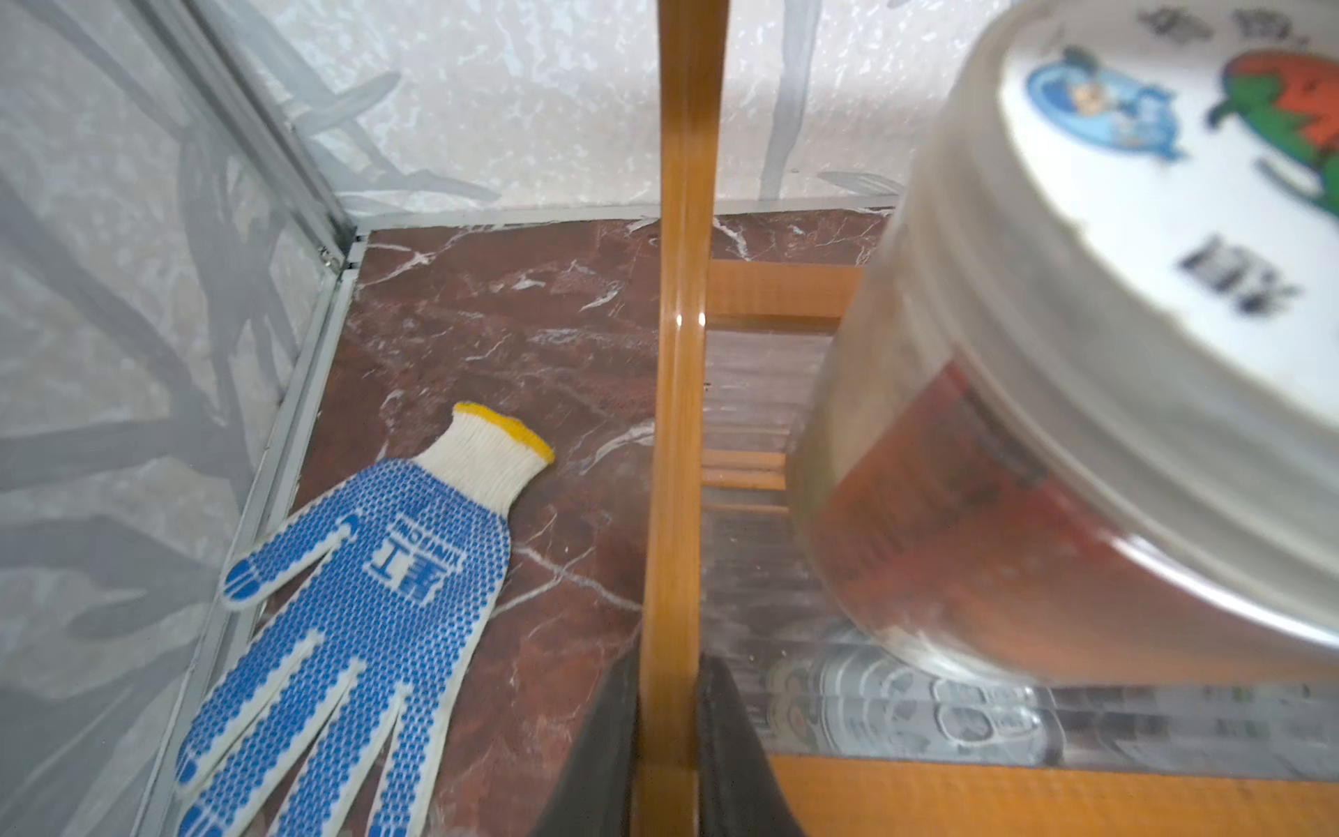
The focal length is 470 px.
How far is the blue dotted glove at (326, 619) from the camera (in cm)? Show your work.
Actual size: about 14.1 cm
Edges: (222, 582), (466, 670)
Size in pixels = sqrt((466 - 222)^2 + (670 - 582)^2) = 259 px
Depth = focal length * actual size / size in pixels = 470 * 14.1 / 259 = 25.6 cm
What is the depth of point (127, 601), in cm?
24.8
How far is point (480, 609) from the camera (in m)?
0.24
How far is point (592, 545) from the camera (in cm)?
26.9
